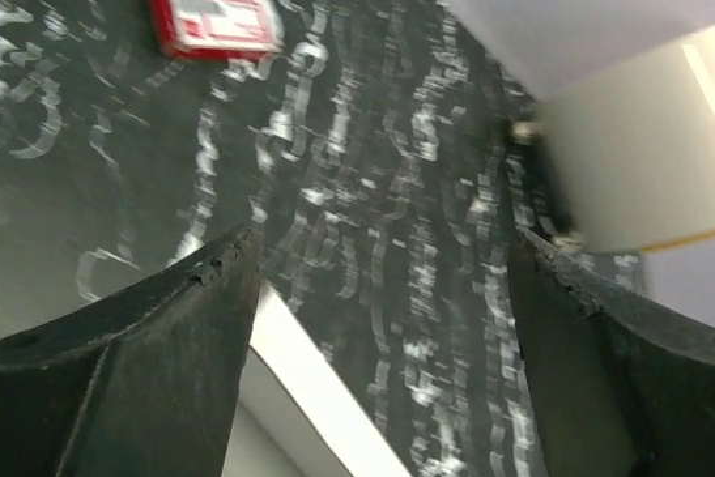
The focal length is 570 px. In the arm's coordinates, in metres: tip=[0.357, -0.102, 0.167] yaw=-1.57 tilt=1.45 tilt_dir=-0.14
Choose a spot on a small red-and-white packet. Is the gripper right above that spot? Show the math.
Small red-and-white packet: pixel (215, 24)
Going straight down, the gripper lands at: (106, 330)
Offset right in the picture: about 0.009 m
Offset up in the picture: about 0.168 m
Picture right, in the arm's axes = (cos(yaw), sin(yaw)) = (cos(-1.57), sin(-1.57)) = (0.001, -1.000)
Picture up, in the arm's axes = (-sin(yaw), cos(yaw)) = (1.000, 0.001)
Move = offset right * picture right + offset up * picture up = 0.009 * (0.001, -1.000) + 0.168 * (1.000, 0.001) = (0.168, -0.009) m
New position = tip + move = (0.357, -0.102) + (0.168, -0.009) = (0.525, -0.111) m
Distance to move = sqrt(0.168^2 + (-0.009)^2) = 0.168 m
Lined up (within 0.02 m)? 0.168 >= 0.02, so no
